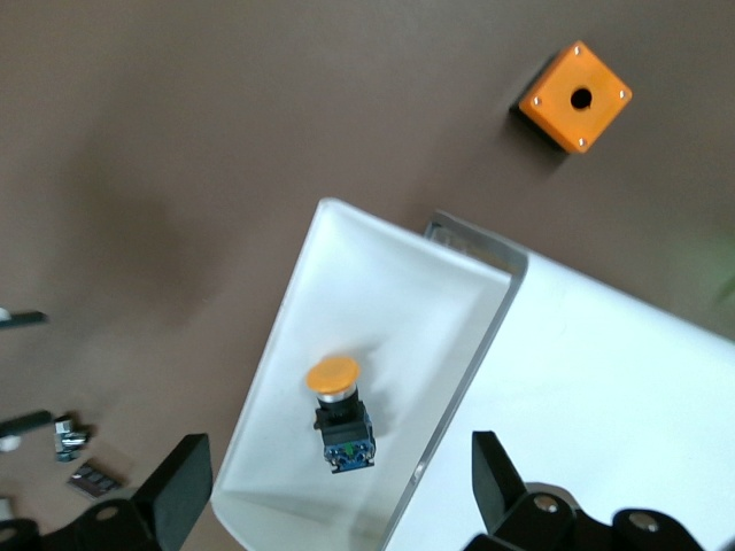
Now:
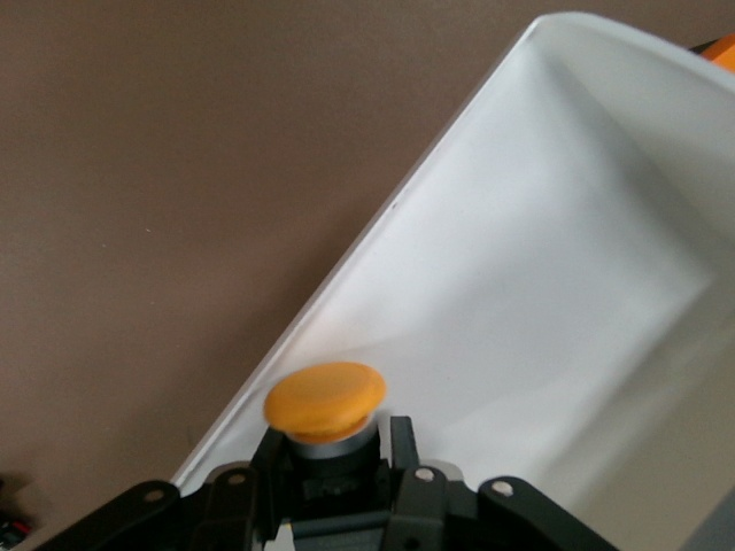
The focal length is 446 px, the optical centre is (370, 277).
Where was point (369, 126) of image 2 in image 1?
[321, 194]
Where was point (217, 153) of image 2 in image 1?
[231, 241]
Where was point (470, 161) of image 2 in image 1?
[317, 268]
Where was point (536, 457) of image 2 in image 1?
[412, 402]
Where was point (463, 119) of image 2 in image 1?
[306, 252]
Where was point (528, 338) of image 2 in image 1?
[382, 343]
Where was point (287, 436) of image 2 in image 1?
on the gripper
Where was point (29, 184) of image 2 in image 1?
[132, 290]
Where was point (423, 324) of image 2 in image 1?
[322, 349]
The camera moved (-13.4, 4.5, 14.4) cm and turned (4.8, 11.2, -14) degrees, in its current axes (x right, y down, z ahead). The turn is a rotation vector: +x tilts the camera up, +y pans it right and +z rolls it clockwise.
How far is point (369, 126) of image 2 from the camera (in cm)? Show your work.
In image 1: (321, 194)
Lens distortion: small
Without the rotation = (321, 194) rotated by (-4.8, -11.2, 14) degrees = (250, 209)
Parallax in x = 250 − 369 = -119 px
Pixels from centre = 250 − 370 = -120 px
Depth = (focal length × move right − pixels from centre × move ahead) / parallax = (446 × (-13.4) − (-120) × 14.4) / (-119) = (-5976.4 − (-1728)) / (-119) = -4248.4 / (-119) = 35.7 cm
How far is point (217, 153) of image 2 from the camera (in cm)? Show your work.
In image 1: (231, 241)
Lens distortion: small
Without the rotation = (231, 241) rotated by (-4.8, -11.2, 14) degrees = (140, 231)
Parallax in y = 231 − 153 = 78 px
Pixels from centre = 231 − 277 = -46 px
Depth = (focal length × move down − pixels from centre × move ahead) / parallax = (446 × 4.5 − (-46) × 14.4) / 78 = (2007 − (-662.4)) / 78 = 2669.4 / 78 = 34.2 cm
